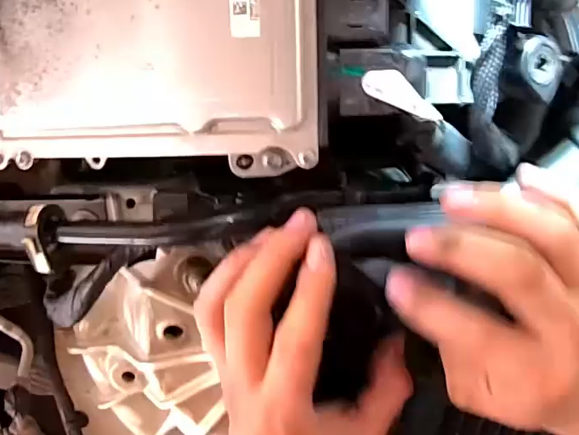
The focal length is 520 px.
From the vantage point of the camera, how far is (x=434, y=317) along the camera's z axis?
191 mm

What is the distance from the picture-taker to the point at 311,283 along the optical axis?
212mm

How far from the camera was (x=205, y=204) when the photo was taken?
0.913ft

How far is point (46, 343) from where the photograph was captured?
0.395 meters

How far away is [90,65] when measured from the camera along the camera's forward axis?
0.208 metres

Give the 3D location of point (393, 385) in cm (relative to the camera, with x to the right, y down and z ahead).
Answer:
(4.8, 8.0, 23.5)

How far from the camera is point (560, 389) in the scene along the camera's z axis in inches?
7.03

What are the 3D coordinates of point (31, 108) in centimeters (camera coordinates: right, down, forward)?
(-12.0, -4.7, 21.8)

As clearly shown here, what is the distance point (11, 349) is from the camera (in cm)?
41.1

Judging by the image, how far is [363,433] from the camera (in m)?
0.232

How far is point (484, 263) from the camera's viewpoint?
0.179 meters
